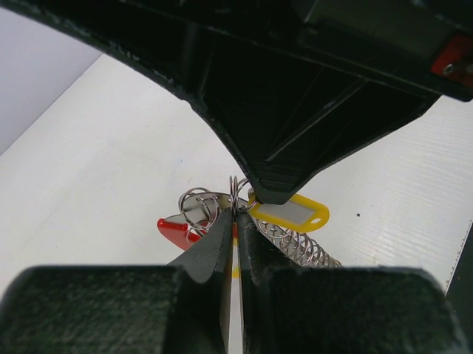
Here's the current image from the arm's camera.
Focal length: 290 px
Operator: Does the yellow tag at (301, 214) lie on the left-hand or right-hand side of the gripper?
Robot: right
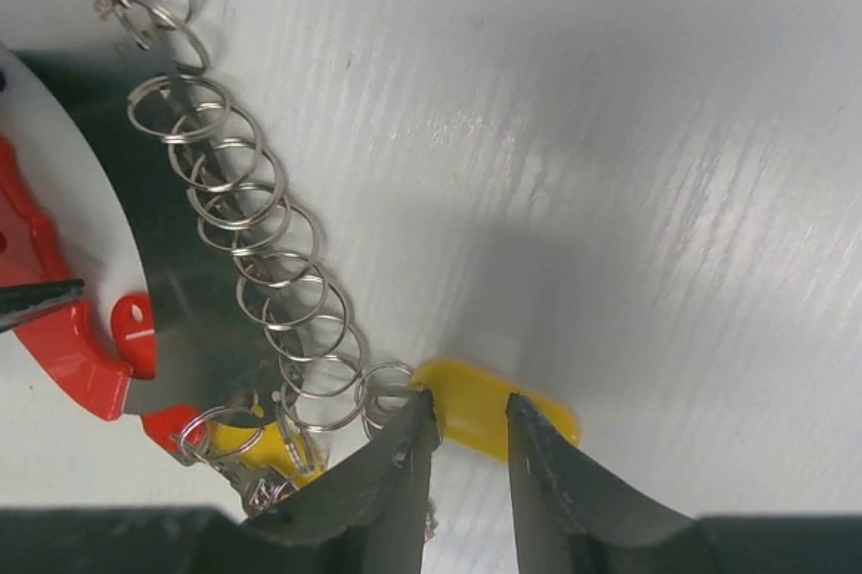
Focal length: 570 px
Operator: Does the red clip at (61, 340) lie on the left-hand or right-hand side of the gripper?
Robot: left
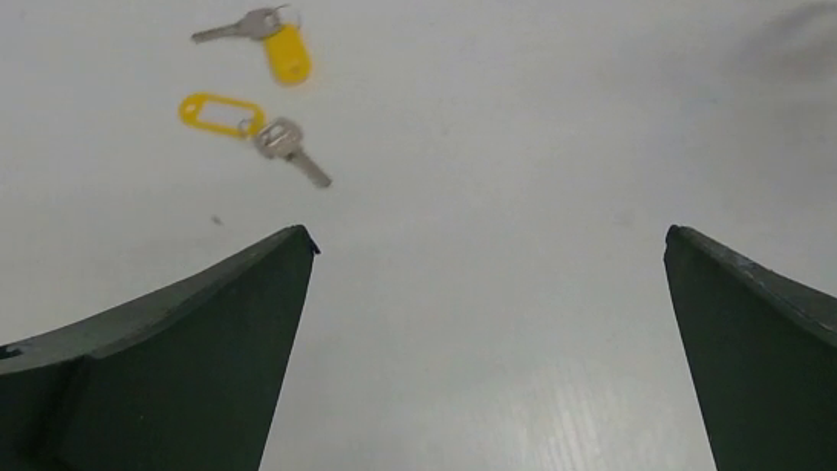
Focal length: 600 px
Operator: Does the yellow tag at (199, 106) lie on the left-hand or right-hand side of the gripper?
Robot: left
